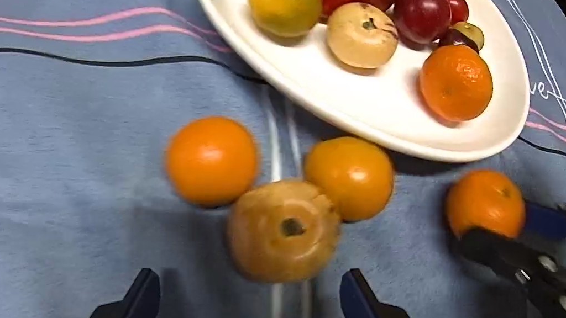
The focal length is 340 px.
Q: Grasp planning: width of the orange fruit at [210, 155]? Use a full sentence.
A: Side to side, the width of the orange fruit at [210, 155] is about 38 mm.
Q: What's the 3D distance the dark red fruit at [422, 12] to the orange fruit at [210, 155]? Use a full sentence.
A: Measured in 3D, the distance from the dark red fruit at [422, 12] to the orange fruit at [210, 155] is 165 mm.
